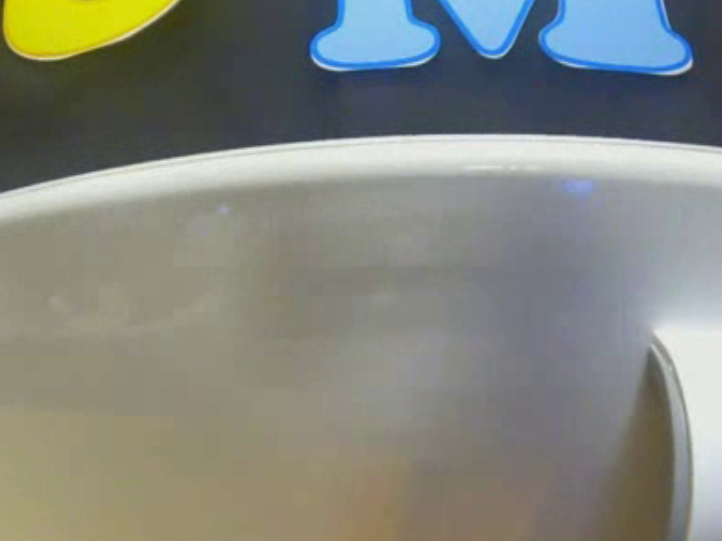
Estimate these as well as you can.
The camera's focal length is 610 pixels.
- So how far away from us is the surface at column 402, row 148 in this picture? No need to be exact.
- Around 9 centimetres
- Find the distance between the surface at column 278, row 234 and the camera. No need to be exact.
- Around 9 centimetres
- Say the depth of the surface at column 372, row 336. No need to be exact.
- Around 9 centimetres
- How far away from the viewer does the surface at column 226, row 444 sit? No need to be exact.
- Around 10 centimetres
